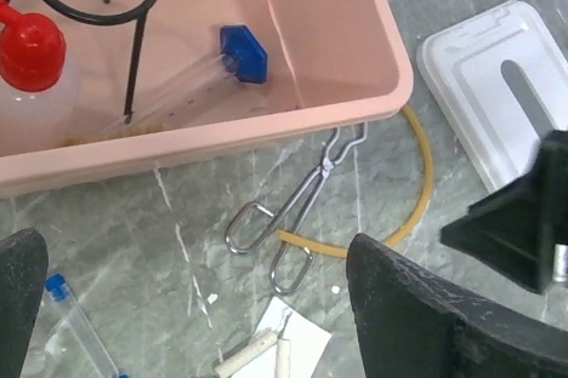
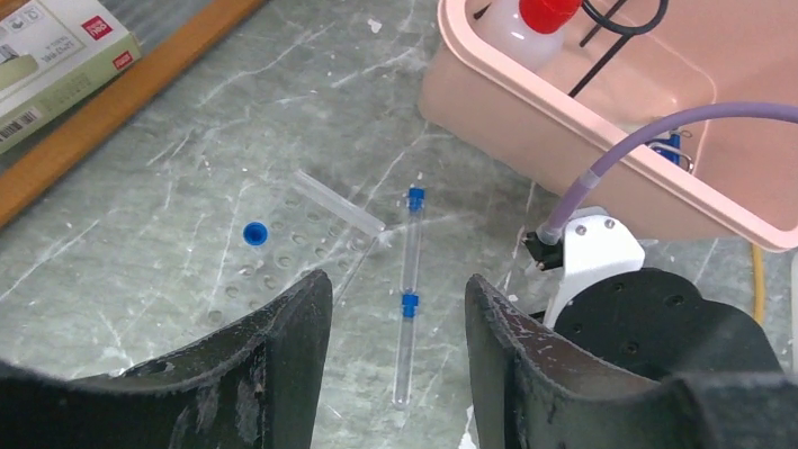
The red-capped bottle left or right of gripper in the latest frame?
right
